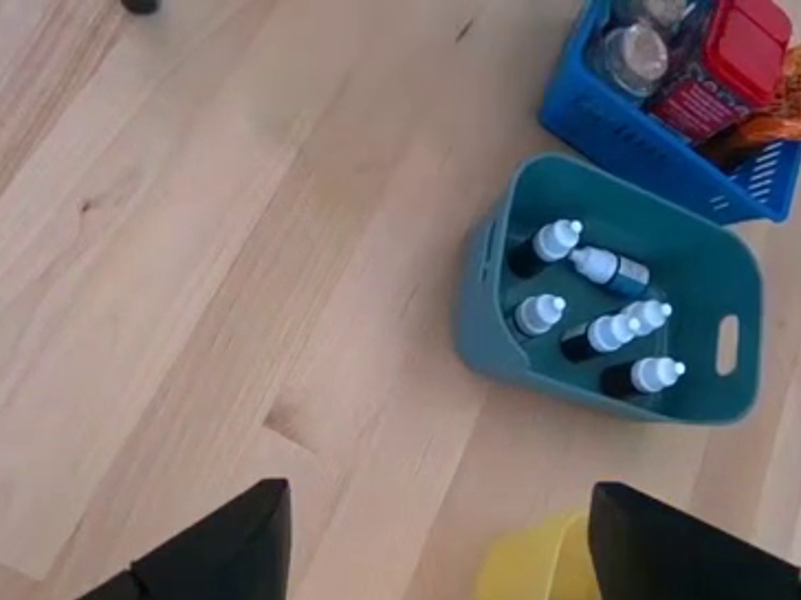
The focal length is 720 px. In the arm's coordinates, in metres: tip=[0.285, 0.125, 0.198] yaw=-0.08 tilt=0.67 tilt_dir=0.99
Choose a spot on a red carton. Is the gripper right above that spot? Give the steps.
Red carton: at (720, 86)
Spot straight below the gripper: (225, 538)
Gap right in the image: about 0.225 m
Gap up in the image: about 0.227 m
Image right, in the arm's axes = (cos(yaw), sin(yaw)) = (cos(-0.08), sin(-0.08)) = (0.997, -0.080)
Image up, in the arm's axes = (-sin(yaw), cos(yaw)) = (0.080, 0.997)
Move = gap right * image right + gap up * image up = 0.225 * (0.997, -0.080) + 0.227 * (0.080, 0.997) = (0.242, 0.208) m
New position = tip + move = (0.285, 0.125) + (0.242, 0.208) = (0.527, 0.333) m
Length of the move = sqrt(0.242^2 + 0.208^2) = 0.319 m
Lined up (within 0.02 m)? 0.319 >= 0.02, so no
